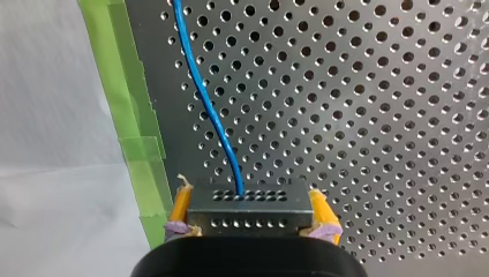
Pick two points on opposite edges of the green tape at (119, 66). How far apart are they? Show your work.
Actual size ≈ 3.9 cm
Opposite edges: (114, 124), (153, 113)
Apparent size = √((153 − 114)² + (124 − 113)²) = 41 px
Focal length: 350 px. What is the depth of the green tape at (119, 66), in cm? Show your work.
Distance = focal length × actual size / apparent size = 350 × 3.9 / 41 = 33.3 cm
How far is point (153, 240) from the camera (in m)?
0.380
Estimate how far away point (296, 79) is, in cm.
29.8
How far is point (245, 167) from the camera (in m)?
0.339
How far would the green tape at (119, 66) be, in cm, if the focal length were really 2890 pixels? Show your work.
Distance = focal length × actual size / apparent size = 2890 × 3.9 / 41 = 274.9 cm
